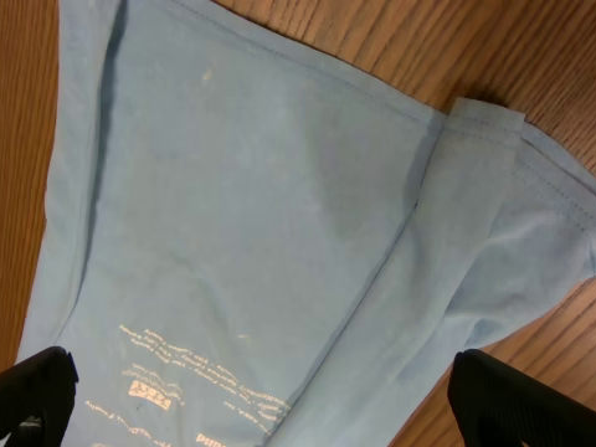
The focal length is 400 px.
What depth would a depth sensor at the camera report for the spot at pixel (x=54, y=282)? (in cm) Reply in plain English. Somewhere near 32.1 centimetres.
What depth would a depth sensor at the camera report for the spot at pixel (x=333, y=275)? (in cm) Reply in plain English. Somewhere near 26.4 centimetres.
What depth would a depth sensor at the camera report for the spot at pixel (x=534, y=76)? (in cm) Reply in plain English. Somewhere near 19.9 centimetres.
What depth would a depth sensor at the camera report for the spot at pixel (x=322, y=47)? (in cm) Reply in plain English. Somewhere near 21.1 centimetres.
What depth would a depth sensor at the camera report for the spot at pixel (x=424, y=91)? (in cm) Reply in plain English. Somewhere near 21.1 centimetres.
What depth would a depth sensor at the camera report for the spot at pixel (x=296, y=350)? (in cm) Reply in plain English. Somewhere near 29.6 centimetres.
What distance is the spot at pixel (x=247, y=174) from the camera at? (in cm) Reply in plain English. The camera is 24.8 centimetres from the spot at pixel (x=247, y=174).
